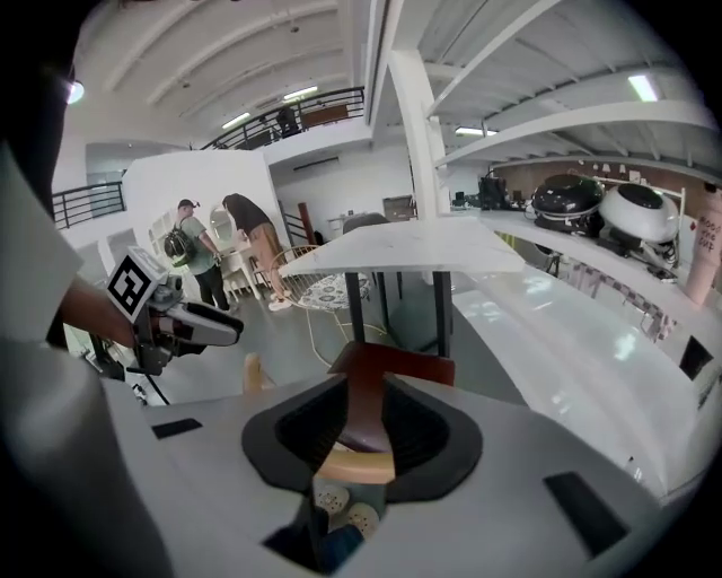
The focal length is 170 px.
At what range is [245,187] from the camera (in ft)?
6.40

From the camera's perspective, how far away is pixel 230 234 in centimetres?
222.1

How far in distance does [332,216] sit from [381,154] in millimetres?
2134

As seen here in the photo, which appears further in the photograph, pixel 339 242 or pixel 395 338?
pixel 395 338

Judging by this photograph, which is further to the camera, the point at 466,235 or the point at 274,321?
the point at 274,321

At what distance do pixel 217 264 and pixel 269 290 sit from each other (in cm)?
94.2

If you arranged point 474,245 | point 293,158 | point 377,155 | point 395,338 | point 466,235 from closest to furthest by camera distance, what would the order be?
point 474,245 < point 466,235 < point 395,338 < point 293,158 < point 377,155

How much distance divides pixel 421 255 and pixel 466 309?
1.18 metres

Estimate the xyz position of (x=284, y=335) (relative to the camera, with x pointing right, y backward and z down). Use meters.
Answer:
(-0.714, -1.458, 0.418)

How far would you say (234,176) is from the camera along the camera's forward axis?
1.83m

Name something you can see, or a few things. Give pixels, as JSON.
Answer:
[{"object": "rail", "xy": [355, 463]}]

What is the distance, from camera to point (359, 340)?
30.47 inches

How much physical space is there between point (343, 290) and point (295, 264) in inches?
17.26

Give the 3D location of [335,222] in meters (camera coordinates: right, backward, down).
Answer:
(-0.708, -4.265, -1.773)

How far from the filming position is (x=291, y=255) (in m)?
2.56

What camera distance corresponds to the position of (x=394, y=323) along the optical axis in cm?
126.8

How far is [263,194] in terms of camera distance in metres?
2.07

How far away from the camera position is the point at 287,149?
274.8 centimetres
